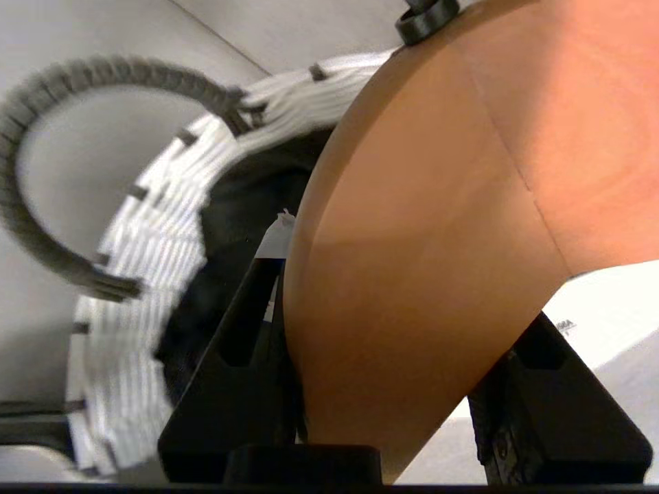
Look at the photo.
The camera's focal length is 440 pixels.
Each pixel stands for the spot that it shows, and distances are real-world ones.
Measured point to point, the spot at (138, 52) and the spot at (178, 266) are 36.7 centimetres apart.
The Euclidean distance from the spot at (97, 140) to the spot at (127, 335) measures 34.2 centimetres.
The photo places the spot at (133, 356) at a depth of 27.8 centimetres.
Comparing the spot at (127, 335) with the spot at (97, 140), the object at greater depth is the spot at (97, 140).
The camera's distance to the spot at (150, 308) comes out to 27.9 centimetres.
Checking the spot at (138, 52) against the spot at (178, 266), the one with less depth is the spot at (178, 266).
